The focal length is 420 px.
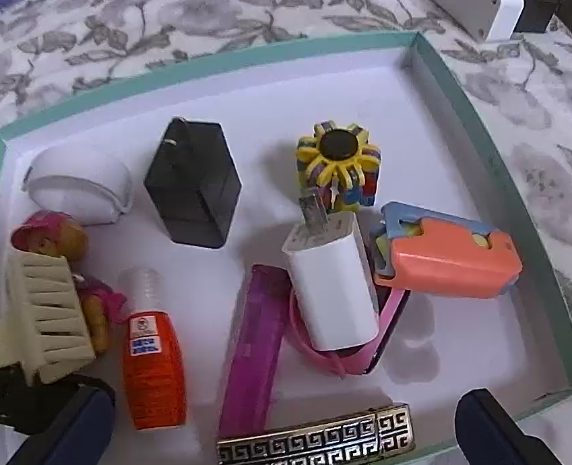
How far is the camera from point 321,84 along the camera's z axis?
258 millimetres

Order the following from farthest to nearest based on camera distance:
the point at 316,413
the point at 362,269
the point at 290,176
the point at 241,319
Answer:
the point at 290,176
the point at 241,319
the point at 316,413
the point at 362,269

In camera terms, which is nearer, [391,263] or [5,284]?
[391,263]

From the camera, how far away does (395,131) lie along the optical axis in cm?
23.9

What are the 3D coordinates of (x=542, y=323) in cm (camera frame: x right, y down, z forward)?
(12.6, 4.2, 17.2)

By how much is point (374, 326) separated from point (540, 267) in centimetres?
9.4

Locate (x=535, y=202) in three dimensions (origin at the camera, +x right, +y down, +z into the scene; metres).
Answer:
(0.149, -0.021, 0.217)

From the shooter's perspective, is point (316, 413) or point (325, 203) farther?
point (325, 203)

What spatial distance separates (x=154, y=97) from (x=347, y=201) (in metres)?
0.147

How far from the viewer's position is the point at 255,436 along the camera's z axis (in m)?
0.150

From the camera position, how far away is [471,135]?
0.217 meters

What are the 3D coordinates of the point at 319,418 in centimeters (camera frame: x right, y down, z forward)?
(1.5, 8.2, 17.0)

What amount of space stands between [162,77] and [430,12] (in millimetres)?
227

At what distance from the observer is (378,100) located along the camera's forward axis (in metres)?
0.251

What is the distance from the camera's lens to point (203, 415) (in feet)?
0.564

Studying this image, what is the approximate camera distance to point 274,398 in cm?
17.4

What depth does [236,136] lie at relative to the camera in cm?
24.2

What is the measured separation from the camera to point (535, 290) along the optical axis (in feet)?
0.580

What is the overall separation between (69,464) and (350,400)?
128 mm

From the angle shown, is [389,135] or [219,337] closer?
[219,337]

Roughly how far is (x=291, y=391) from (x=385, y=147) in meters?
0.145

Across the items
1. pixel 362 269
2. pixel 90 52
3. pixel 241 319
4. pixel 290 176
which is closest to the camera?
pixel 362 269

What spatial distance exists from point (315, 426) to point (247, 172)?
0.139 metres
